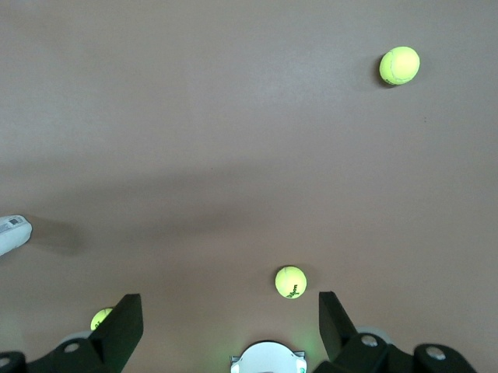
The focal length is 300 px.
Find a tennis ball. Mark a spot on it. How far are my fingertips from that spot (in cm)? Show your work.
Where the fingertips would meet: at (231, 297), depth: about 16.4 cm
Tennis ball: at (400, 64), depth: about 53.0 cm
Ahead = object depth - fingertip depth = 53.0 - 16.4 = 36.6 cm
Right of the fingertips: about 27.6 cm
Down from the fingertips: about -27.9 cm
Distance = sqrt(ahead^2 + right^2 + down^2) = sqrt(36.6^2 + 27.6^2 + (-27.9)^2) = 53.7 cm
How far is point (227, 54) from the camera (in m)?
0.584
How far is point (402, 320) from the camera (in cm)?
71.1
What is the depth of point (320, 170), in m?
0.633
